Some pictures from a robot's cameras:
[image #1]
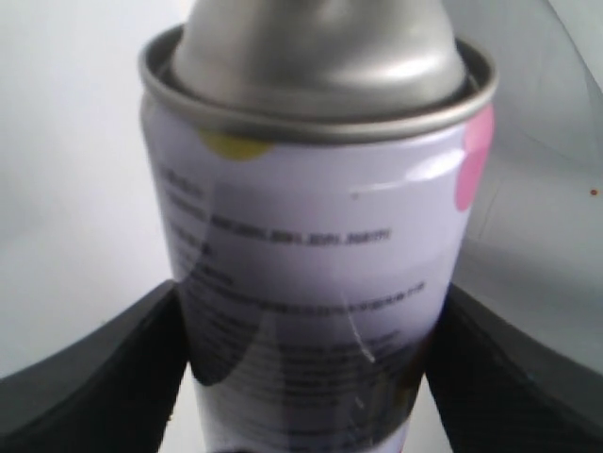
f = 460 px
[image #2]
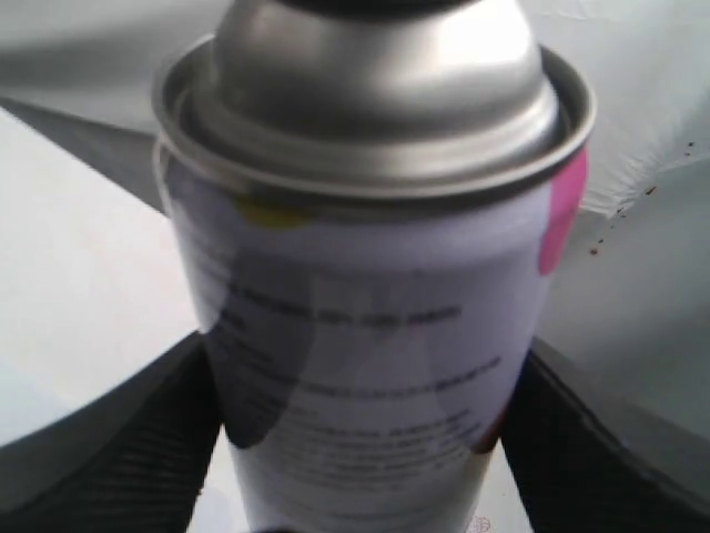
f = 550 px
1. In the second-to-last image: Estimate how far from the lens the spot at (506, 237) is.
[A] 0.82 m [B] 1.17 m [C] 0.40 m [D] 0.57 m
A
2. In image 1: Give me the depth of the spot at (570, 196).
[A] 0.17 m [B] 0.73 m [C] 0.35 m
B
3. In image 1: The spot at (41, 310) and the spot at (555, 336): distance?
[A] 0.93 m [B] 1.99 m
A
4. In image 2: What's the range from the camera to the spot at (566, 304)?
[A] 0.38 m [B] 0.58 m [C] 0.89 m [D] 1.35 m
C
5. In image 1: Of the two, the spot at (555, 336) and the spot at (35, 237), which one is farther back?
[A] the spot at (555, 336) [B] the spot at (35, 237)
A
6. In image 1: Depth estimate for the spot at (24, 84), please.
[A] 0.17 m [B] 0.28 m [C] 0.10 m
A
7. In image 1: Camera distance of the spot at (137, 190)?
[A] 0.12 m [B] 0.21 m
B
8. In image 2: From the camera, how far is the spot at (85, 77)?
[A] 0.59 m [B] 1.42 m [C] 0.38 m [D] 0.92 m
D
